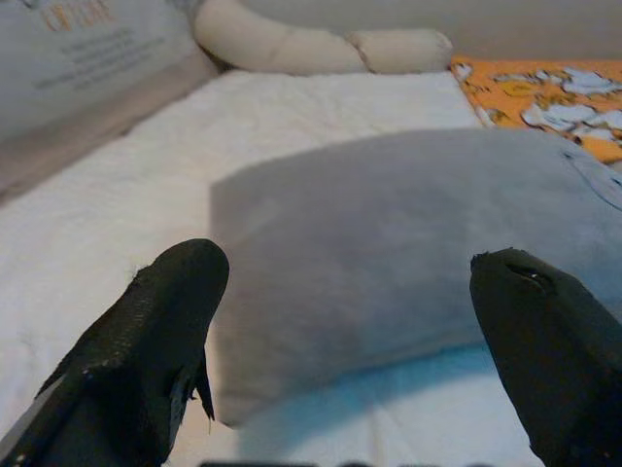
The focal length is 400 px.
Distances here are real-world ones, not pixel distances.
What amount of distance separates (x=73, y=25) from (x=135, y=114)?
18.5 cm

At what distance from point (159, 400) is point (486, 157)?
327mm

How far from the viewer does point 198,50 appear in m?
1.110

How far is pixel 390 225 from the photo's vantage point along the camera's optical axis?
0.283 meters

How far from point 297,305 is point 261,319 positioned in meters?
0.025

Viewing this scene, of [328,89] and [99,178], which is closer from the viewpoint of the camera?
[99,178]

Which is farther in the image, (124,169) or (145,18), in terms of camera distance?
(145,18)

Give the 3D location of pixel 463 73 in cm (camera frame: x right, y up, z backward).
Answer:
(41.1, 44.8, -109.9)

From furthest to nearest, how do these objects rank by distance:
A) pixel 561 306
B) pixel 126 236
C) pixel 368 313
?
pixel 126 236 > pixel 368 313 > pixel 561 306

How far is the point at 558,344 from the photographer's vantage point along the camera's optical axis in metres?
0.069

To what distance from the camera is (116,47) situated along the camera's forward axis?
0.835m

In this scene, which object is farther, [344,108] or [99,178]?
[344,108]

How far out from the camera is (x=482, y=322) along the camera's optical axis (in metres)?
0.098

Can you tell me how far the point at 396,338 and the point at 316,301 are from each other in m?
0.062

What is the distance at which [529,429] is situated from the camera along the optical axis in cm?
7.8

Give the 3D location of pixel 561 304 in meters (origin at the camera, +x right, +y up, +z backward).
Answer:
(0.044, -0.012, -0.071)

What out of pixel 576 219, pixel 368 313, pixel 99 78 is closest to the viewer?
pixel 368 313

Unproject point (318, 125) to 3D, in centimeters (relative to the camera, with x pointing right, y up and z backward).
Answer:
(0.9, 23.0, -83.1)

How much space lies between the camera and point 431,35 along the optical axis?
3.813 feet

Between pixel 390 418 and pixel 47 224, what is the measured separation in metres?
0.498

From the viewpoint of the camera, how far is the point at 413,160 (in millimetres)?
331

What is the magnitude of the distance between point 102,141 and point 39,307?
1.482ft

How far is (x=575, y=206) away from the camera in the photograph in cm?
30.3
